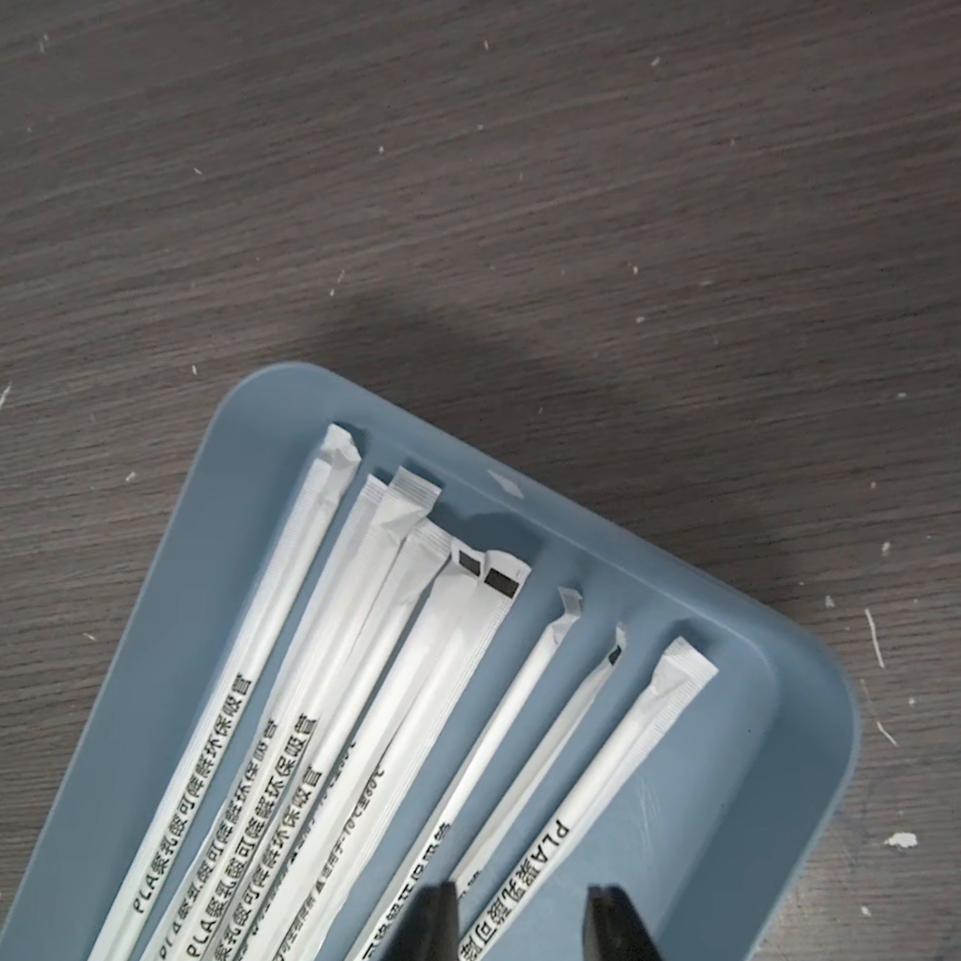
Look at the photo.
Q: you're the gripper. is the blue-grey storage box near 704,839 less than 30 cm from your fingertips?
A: yes
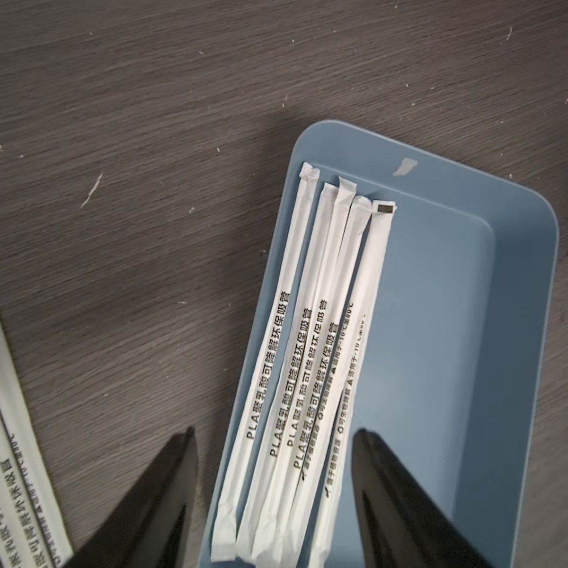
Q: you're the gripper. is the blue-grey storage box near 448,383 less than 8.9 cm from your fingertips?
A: no
